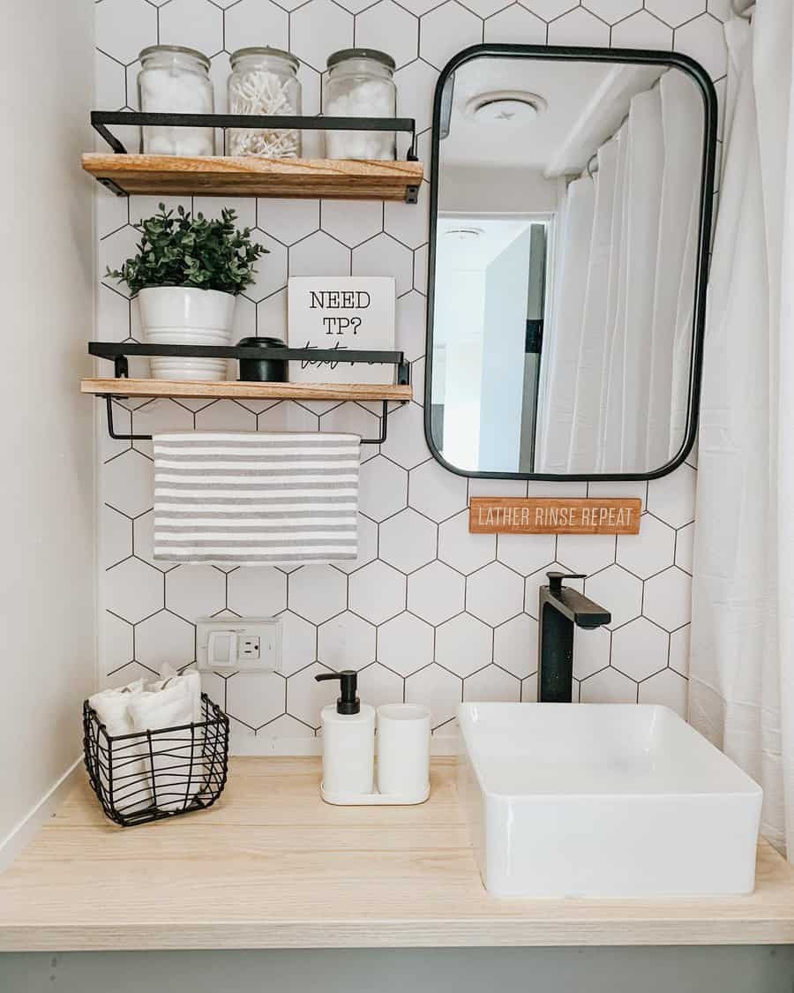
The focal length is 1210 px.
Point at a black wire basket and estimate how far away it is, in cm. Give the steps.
Location: (157, 767)
Edge pixels: (88, 777), (228, 756)
Apparent size = sqrt((228 - 88)**2 + (777 - 756)**2) = 142 px
Physical size ~ 17.5 cm
Distance = focal length * physical size / apparent size = 1210 * 17.5 / 142 = 149.1 cm
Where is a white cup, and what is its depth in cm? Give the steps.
Location: (403, 749)
Edge pixels: (402, 703), (406, 799)
Apparent size = sqrt((406 - 402)**2 + (799 - 703)**2) = 96 px
Physical size ~ 12.4 cm
Distance = focal length * physical size / apparent size = 1210 * 12.4 / 96 = 156.3 cm
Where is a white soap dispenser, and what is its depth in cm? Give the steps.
Location: (348, 741)
Edge pixels: (346, 669), (348, 801)
Apparent size = sqrt((348 - 346)**2 + (801 - 669)**2) = 132 px
Physical size ~ 17.2 cm
Distance = focal length * physical size / apparent size = 1210 * 17.2 / 132 = 157.7 cm
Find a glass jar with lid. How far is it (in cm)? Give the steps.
Location: (264, 97)
Edge pixels: (262, 48), (267, 157)
Apparent size = sqrt((267 - 262)**2 + (157 - 48)**2) = 109 px
Physical size ~ 13.9 cm
Distance = focal length * physical size / apparent size = 1210 * 13.9 / 109 = 154.3 cm
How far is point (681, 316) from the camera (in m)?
1.685
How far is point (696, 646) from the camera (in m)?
1.701
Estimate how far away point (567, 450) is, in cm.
168.9
